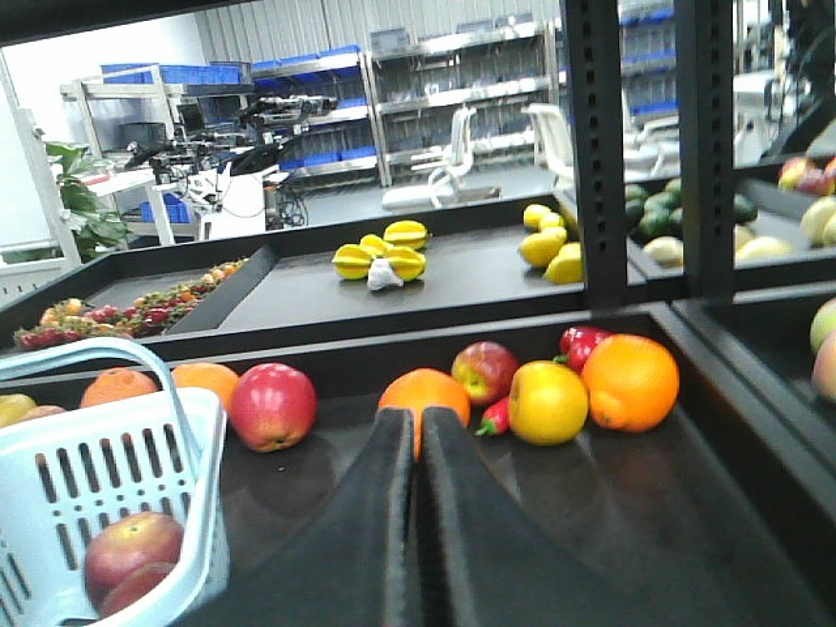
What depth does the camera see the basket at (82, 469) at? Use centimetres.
Somewhere near 53.2cm.
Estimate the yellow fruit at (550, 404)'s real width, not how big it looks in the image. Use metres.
My estimate is 0.076m.
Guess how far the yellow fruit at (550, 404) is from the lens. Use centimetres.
Close to 63.6cm.
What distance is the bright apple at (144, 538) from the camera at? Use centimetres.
It's about 49.3cm away.
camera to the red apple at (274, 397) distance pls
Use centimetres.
About 70.6cm from the camera.
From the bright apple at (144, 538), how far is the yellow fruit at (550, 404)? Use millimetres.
It comes to 372mm.
